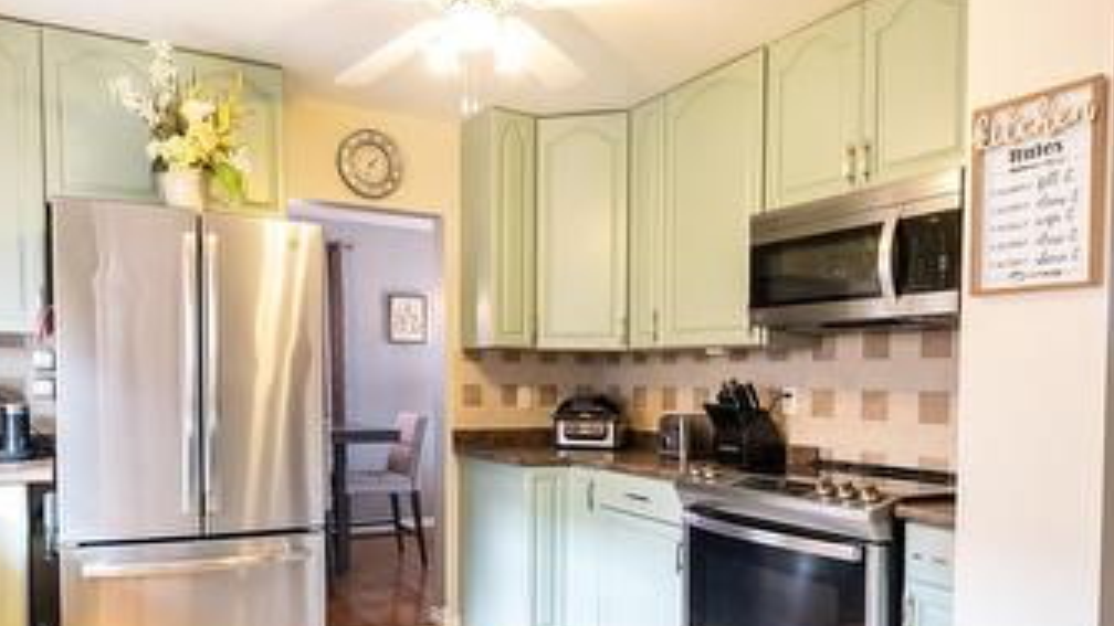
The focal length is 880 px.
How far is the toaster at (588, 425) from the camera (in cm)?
388.9
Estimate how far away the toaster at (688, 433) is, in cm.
354.5
